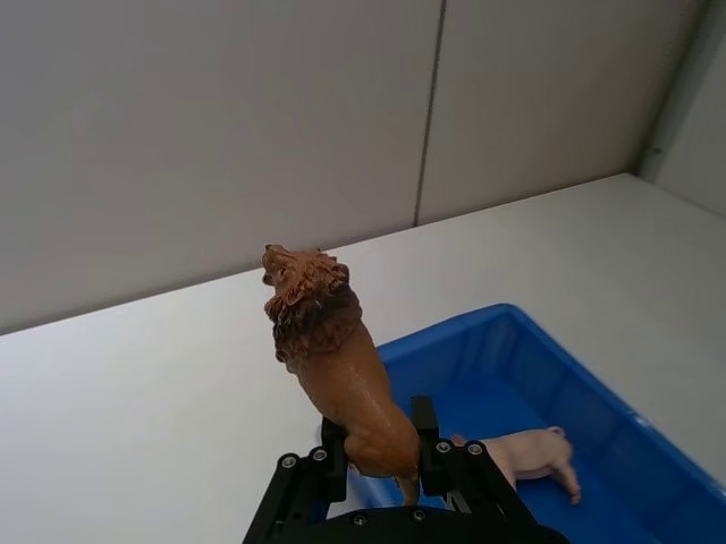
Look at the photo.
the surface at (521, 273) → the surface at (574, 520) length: 27.8 cm.
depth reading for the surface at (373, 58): 42.6 cm.
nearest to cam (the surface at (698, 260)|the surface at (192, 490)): The surface at (192, 490).
